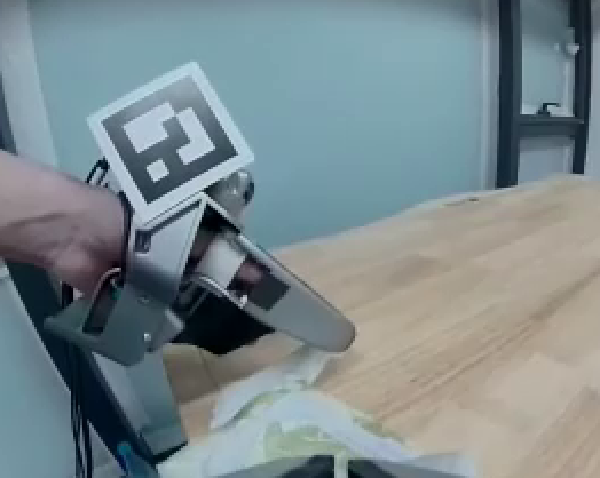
distance camera to the spot at pixel (207,76) (centimeters) ... 87
the spot at pixel (438,426) depth value (centimeters) ... 21
the spot at pixel (385,289) camera distance (centimeters) ... 42
